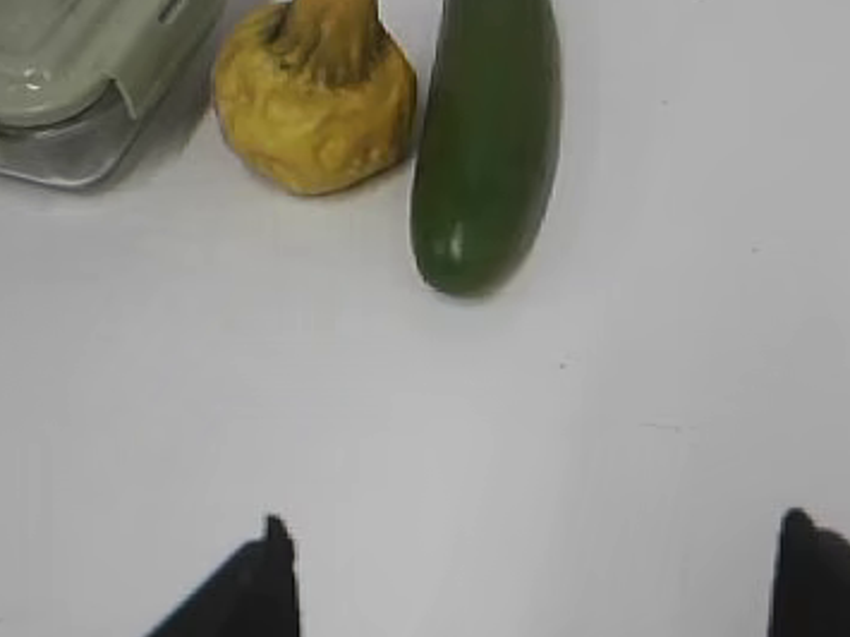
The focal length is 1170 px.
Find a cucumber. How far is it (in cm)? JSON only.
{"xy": [484, 168], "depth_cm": 40.4}
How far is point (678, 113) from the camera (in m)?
0.478
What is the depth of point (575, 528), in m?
0.371
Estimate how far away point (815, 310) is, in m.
0.423
